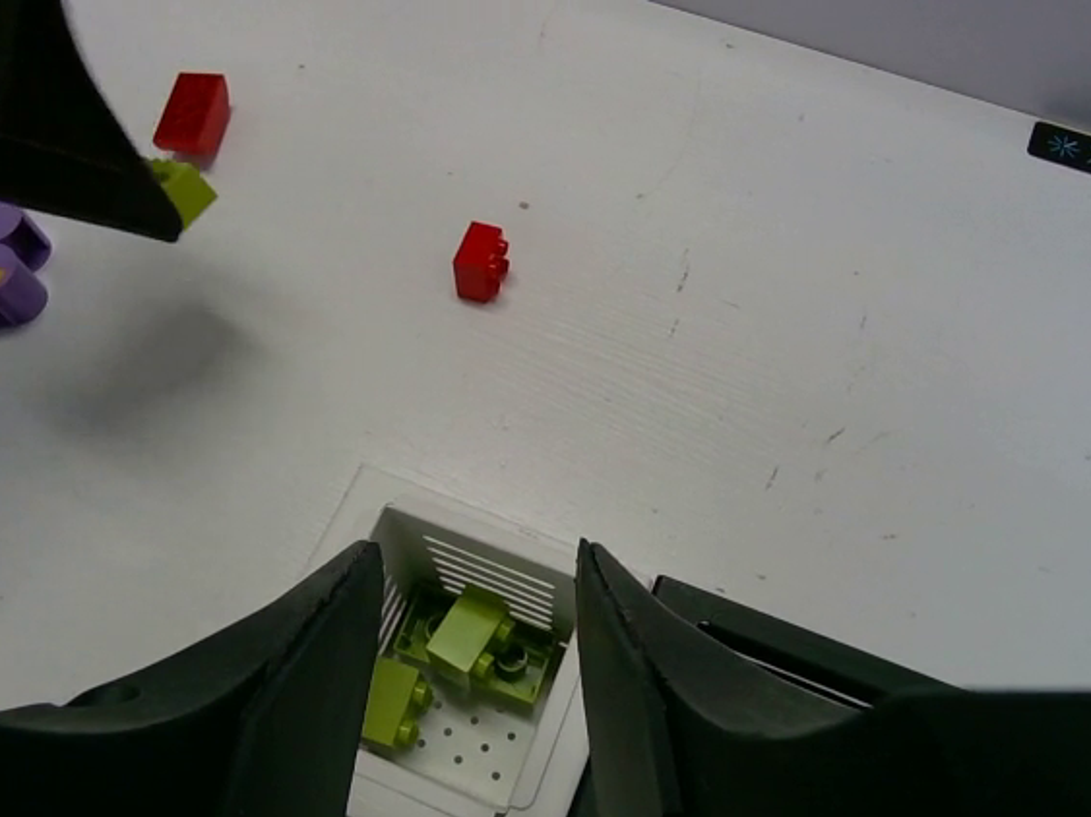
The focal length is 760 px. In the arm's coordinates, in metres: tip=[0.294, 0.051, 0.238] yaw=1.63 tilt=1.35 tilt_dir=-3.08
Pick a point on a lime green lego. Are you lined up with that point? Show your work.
Lime green lego: at (185, 184)
Spot straight below the gripper: (507, 722)
Gap right in the picture ≈ -0.144 m
Gap up in the picture ≈ 0.216 m
Picture right, in the arm's axes = (cos(yaw), sin(yaw)) = (cos(1.63), sin(1.63)) = (-0.059, 0.998)
Picture up, in the arm's axes = (-sin(yaw), cos(yaw)) = (-0.998, -0.059)
Move = gap right · picture right + gap up · picture up = -0.144 · (-0.059, 0.998) + 0.216 · (-0.998, -0.059) = (-0.207, -0.156) m
Goal = tip + move = (0.294, 0.051) + (-0.207, -0.156) = (0.087, -0.105) m
Distance to move = √((-0.207)² + (-0.156)²) = 0.259 m
Lined up (within 0.02 m)? 0.259 ≥ 0.02, so no
